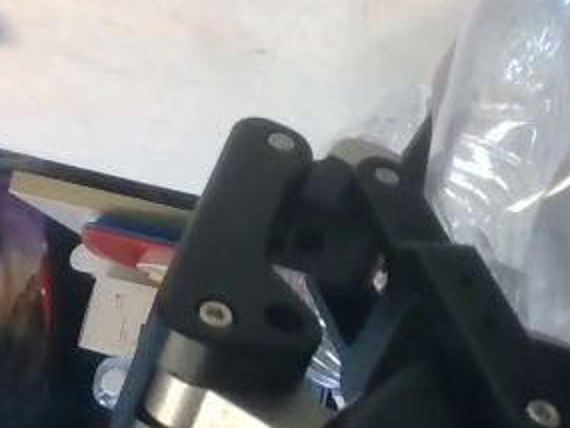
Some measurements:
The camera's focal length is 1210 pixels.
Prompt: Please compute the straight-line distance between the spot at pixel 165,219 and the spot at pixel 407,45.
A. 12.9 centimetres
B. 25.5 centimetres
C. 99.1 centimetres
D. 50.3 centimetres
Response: C

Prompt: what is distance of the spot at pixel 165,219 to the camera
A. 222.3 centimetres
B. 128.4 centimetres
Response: B

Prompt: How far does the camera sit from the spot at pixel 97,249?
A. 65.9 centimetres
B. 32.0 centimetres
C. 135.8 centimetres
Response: C

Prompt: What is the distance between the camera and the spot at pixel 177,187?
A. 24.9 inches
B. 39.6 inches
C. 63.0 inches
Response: A

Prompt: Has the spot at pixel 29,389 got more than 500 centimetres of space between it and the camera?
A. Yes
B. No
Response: B

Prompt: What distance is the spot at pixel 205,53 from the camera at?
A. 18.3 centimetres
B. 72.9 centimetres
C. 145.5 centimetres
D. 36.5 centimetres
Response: D

